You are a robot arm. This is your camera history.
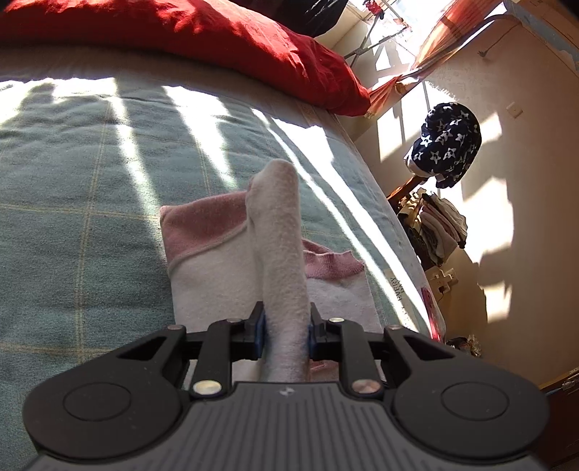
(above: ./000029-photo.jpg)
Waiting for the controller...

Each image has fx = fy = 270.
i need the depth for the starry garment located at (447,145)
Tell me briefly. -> Close to 94 centimetres.
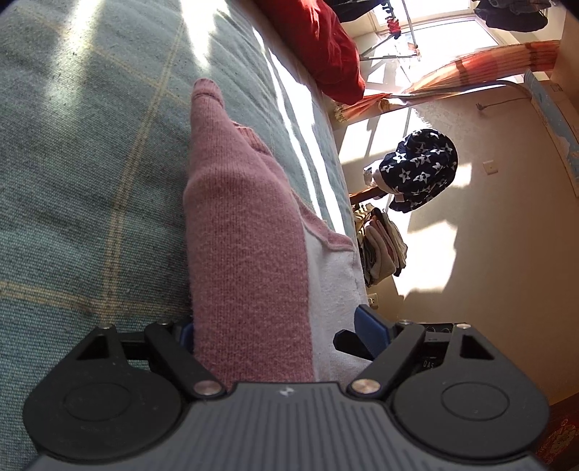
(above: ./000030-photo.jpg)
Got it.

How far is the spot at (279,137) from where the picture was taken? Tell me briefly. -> About 34 centimetres.
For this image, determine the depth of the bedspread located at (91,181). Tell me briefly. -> Depth: 11 centimetres.
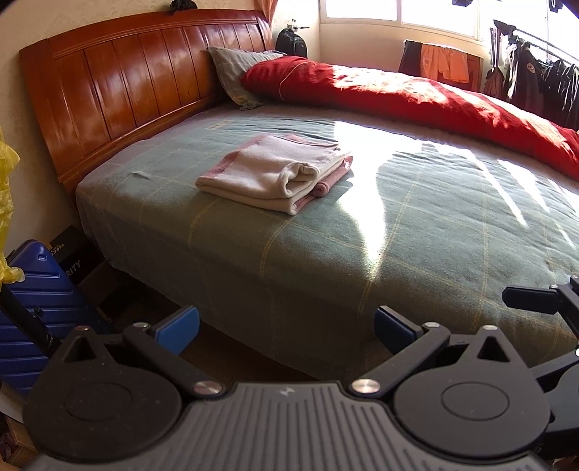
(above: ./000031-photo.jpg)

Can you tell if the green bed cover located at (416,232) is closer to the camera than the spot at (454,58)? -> Yes
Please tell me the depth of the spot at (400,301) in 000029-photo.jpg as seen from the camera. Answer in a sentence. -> I'd say 54 centimetres.
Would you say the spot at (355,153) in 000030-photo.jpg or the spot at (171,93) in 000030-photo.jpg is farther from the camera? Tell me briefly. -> Probably the spot at (355,153) in 000030-photo.jpg.
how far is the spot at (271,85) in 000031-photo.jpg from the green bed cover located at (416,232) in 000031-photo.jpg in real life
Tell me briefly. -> approx 99 centimetres
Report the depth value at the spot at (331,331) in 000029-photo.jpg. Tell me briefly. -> 11 centimetres, roughly.
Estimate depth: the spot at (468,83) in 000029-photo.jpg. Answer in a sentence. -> I'd estimate 126 centimetres.
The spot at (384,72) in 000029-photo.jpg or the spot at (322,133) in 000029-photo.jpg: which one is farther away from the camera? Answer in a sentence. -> That's the spot at (384,72) in 000029-photo.jpg.
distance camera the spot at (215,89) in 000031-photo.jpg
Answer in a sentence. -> Its depth is about 115 centimetres.
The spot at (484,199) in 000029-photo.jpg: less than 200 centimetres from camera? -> Yes
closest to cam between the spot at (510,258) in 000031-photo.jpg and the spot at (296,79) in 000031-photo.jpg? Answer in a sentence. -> The spot at (510,258) in 000031-photo.jpg is nearer.
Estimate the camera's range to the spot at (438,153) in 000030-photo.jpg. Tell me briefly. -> Maybe 96 centimetres.
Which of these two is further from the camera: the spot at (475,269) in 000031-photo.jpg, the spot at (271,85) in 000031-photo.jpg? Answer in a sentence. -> The spot at (271,85) in 000031-photo.jpg is farther.
